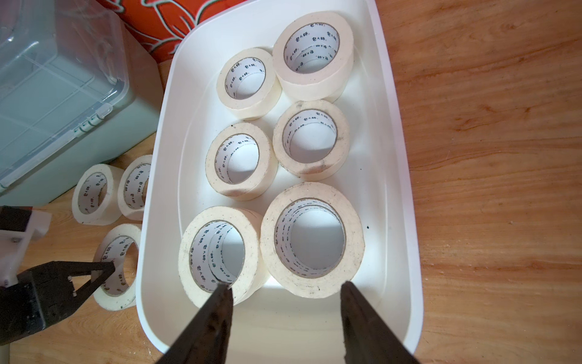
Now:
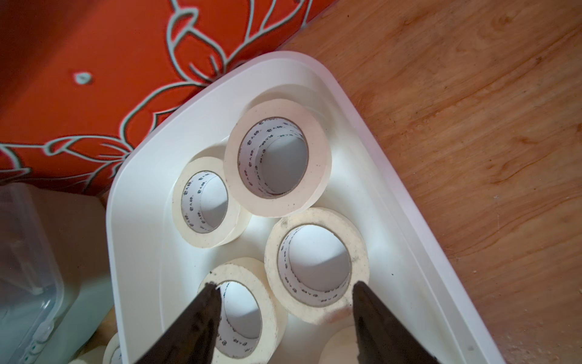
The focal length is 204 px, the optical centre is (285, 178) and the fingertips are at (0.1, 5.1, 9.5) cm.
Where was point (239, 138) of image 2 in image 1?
[292, 31]
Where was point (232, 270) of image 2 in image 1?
[248, 127]
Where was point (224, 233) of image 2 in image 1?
[252, 102]
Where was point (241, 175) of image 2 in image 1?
[284, 56]
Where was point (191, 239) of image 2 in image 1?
[225, 100]
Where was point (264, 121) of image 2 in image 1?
[314, 24]
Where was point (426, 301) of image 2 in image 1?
[377, 192]
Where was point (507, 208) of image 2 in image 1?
[457, 148]
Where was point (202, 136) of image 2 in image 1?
[259, 33]
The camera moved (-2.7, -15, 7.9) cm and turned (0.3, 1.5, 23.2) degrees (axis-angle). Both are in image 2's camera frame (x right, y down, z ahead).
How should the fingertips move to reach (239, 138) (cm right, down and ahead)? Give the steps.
Same point in image 1: (292, 31)
Lens distortion: small, but non-square pixels can throw off triangulation
Depth by eye ≈ 22.9 cm
Right of the camera ≈ -5.2 cm
Down from the camera ≈ -4.2 cm
From the fingertips = (right, down, depth) − fingertips = (-5.2, -4.2, 22.9) − (0.1, 5.1, 9.5) = (-5.3, -9.3, 13.4) cm
Between the fingers? no
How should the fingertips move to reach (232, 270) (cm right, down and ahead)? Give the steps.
Same point in image 1: (248, 127)
Lens distortion: small, but non-square pixels can throw off triangulation
Depth by eye ≈ 25.2 cm
Right of the camera ≈ -6.6 cm
Down from the camera ≈ 10.5 cm
From the fingertips = (right, down, depth) − fingertips = (-6.6, 10.5, 25.2) − (0.1, 5.1, 9.5) = (-6.7, 5.4, 15.7) cm
Between the fingers? no
